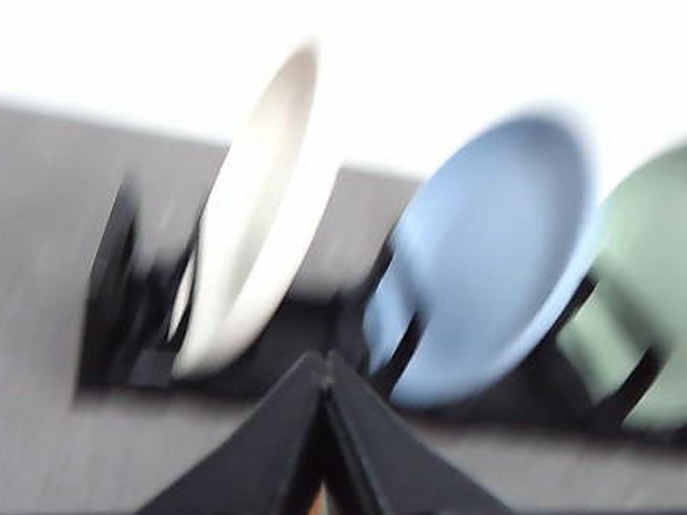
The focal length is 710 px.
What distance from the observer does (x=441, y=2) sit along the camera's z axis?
71.9 centimetres

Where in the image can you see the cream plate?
(262, 208)

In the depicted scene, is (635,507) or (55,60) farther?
(55,60)

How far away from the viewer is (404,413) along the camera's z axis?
44.0 cm

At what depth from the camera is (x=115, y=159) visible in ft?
2.12

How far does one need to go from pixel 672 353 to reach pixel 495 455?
13.4 cm

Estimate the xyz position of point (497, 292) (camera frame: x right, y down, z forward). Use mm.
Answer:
(95, 21, 449)

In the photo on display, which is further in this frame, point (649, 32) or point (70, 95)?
point (649, 32)

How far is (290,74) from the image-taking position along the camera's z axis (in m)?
0.43

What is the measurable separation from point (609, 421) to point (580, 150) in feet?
0.57

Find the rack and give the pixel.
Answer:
[120,326]

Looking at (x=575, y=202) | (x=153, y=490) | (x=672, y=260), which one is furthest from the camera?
(x=672, y=260)

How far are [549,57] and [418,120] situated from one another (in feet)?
0.50

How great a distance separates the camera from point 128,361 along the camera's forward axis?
15.47 inches

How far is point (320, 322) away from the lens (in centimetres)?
50.3

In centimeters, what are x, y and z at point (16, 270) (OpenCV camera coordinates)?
(-21.8, 0.8, 47.3)

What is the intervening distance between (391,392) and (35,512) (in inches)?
8.04

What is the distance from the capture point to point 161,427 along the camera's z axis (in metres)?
0.39

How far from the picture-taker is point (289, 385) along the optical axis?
115mm
